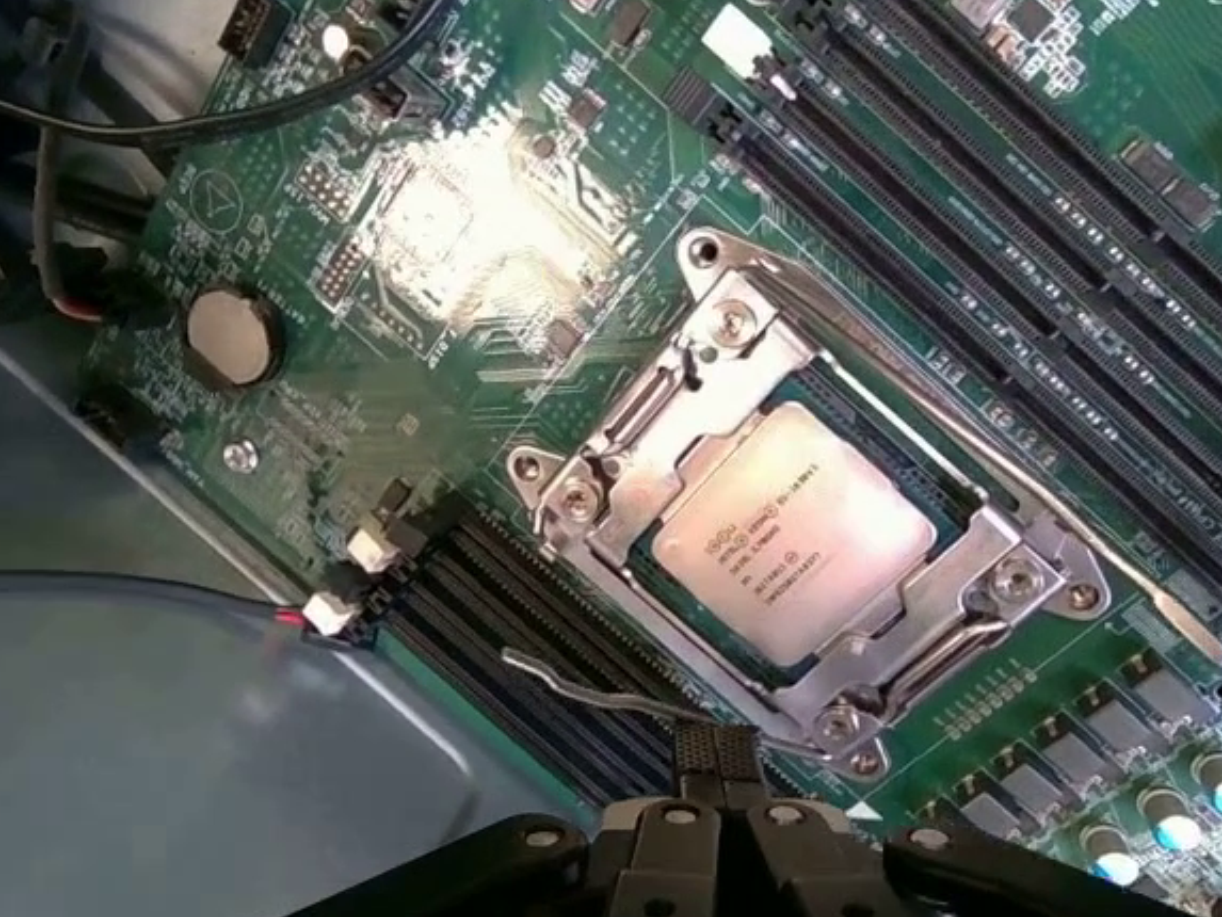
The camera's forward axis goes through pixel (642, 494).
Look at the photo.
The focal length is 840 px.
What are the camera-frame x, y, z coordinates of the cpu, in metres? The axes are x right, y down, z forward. (0.029, 0.007, 0.153)
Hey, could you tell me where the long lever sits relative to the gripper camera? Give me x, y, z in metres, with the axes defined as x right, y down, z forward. (0.067, -0.001, 0.146)
